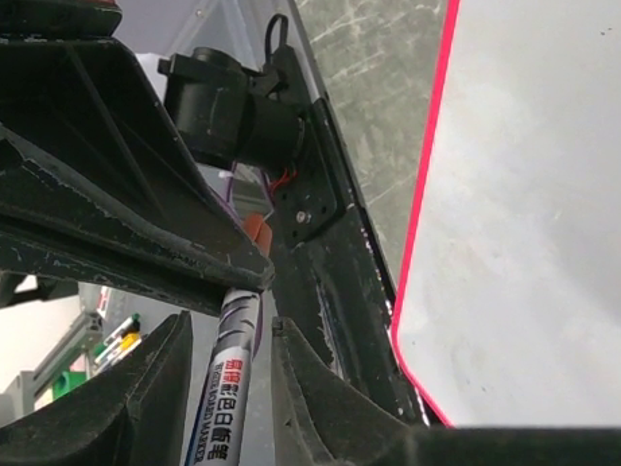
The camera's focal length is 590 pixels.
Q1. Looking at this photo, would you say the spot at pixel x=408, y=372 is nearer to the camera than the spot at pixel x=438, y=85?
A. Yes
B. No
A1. B

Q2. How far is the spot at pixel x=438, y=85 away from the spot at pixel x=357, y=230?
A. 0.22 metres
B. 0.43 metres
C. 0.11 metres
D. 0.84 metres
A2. A

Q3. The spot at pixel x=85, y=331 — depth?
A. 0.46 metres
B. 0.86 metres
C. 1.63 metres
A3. B

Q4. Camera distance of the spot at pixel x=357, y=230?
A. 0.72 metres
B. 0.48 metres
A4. B

